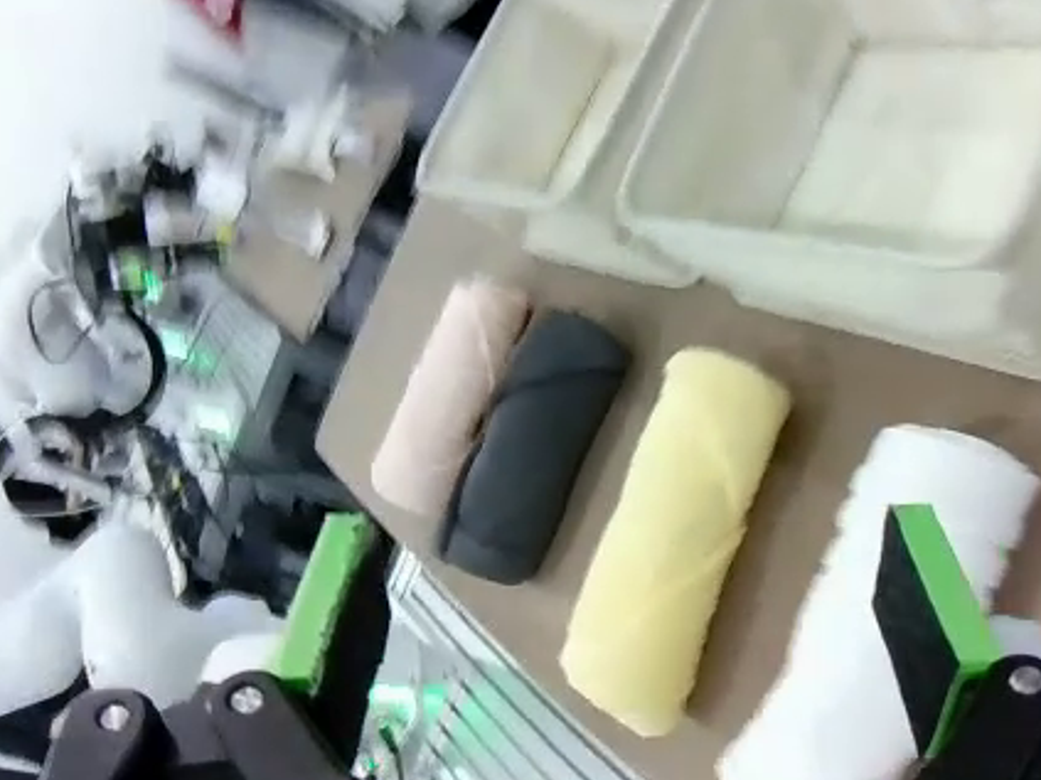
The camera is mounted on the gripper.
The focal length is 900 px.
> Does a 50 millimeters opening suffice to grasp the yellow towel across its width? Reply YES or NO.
NO.
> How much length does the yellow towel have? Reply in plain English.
The length of the yellow towel is about 217 millimeters.
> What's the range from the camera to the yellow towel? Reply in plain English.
The z-distance from the camera to the yellow towel is 496 millimeters.
